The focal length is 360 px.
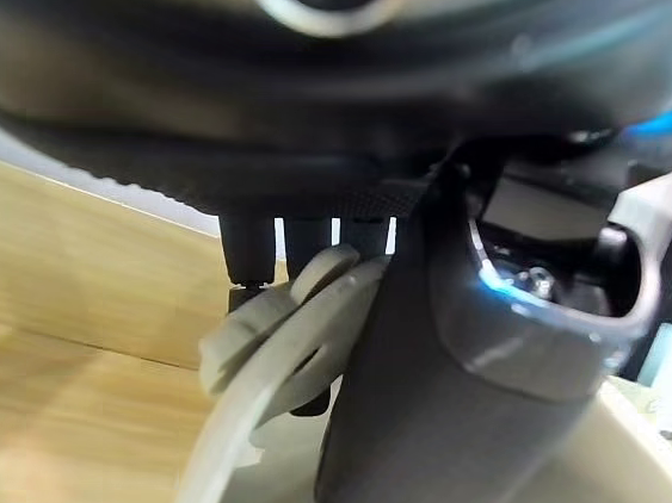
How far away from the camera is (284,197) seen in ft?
0.234

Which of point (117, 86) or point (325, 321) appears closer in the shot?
point (117, 86)

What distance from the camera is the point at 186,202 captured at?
0.236ft

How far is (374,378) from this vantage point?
0.225ft

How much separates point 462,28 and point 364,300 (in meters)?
0.056

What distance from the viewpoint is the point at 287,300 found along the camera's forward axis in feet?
0.294

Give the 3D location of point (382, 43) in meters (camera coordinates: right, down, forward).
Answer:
(0.006, -0.025, 0.043)

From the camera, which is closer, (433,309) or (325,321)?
(433,309)

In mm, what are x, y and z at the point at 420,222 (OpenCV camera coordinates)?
(15, -5, 62)

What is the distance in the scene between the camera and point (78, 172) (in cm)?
22.0

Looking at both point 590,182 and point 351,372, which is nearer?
point 590,182

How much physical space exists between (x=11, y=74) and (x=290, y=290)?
0.063 m

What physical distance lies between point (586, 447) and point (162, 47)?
10.2 centimetres

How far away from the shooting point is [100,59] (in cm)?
4.4

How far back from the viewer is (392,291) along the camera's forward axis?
6.5 cm

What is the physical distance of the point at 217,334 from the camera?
8.8 cm

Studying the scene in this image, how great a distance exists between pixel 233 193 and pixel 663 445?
0.105 meters

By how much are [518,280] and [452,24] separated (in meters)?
0.036

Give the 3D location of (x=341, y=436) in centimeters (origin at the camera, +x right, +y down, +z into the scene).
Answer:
(0.1, 4.0, 7.7)

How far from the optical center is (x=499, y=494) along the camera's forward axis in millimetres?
64
